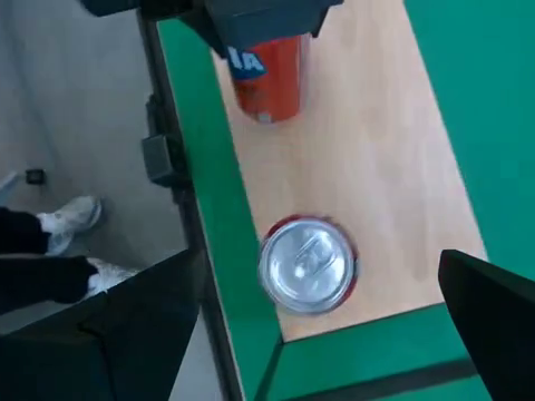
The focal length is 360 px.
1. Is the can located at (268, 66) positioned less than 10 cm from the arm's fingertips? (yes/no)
no
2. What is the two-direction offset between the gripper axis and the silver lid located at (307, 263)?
right: 0.1 cm; down: 5.6 cm
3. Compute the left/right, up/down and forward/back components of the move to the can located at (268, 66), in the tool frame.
left: 2.5 cm; up: 5.6 cm; forward: 17.1 cm
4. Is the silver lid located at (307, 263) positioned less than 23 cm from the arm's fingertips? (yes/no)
yes
